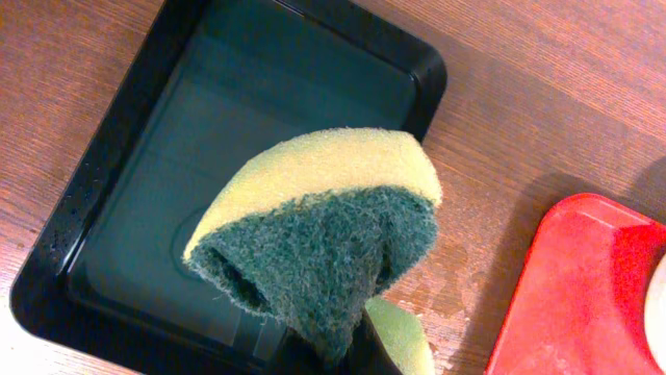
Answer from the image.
Is it point (58, 194) or point (607, 351) that's closer to the camera? Point (58, 194).
Is it point (203, 334) or point (490, 342) that's closer to the camera? Point (203, 334).
If I'm looking through this camera, how far away is point (503, 235), in metres? 0.287 m.
Point (267, 71) is how far from the camera, in metres? 0.256 m.
what depth is point (329, 32) at
In metres, please. 0.263 m.
Between point (267, 71) and point (203, 334), how far is it, in metres? 0.201 m.
Estimate the true distance between point (503, 235) and point (490, 342). In metres, please. 0.090 m.
